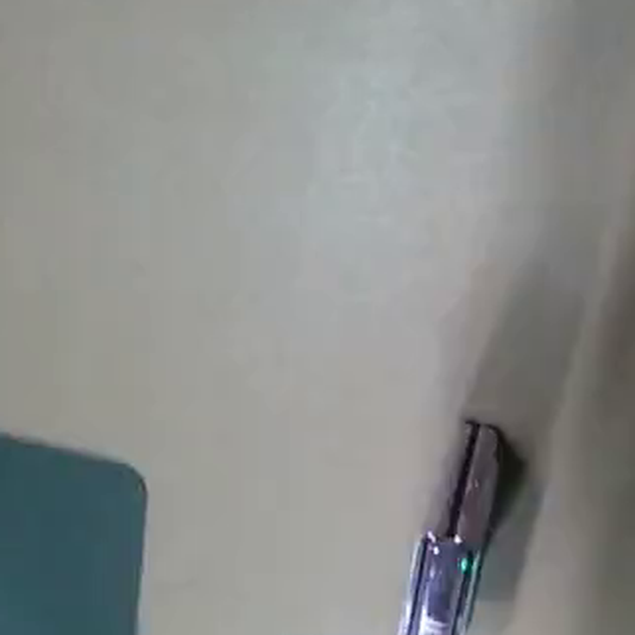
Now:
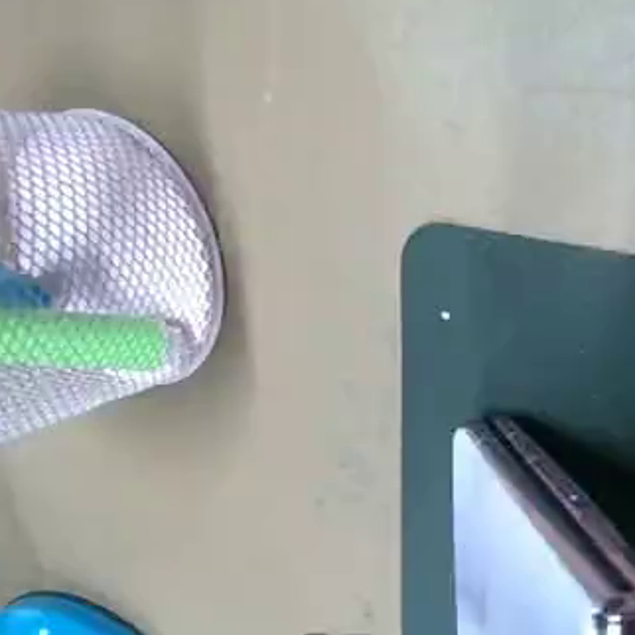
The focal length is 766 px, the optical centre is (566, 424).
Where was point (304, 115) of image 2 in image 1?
out of view
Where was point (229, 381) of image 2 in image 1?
out of view
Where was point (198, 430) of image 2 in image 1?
out of view
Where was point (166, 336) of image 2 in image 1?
out of view
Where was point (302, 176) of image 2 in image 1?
out of view
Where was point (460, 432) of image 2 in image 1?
out of view
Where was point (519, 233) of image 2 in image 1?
out of view
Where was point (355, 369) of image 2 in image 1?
out of view
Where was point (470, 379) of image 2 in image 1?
out of view
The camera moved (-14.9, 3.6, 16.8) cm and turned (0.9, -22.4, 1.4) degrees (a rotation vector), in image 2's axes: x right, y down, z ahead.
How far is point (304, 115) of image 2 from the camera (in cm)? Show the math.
Match in image 1: out of view, so can't triangulate
Depth ~ 19.3 cm
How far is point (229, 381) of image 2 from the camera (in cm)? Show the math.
Match in image 1: out of view, so can't triangulate
Depth ~ 23.5 cm
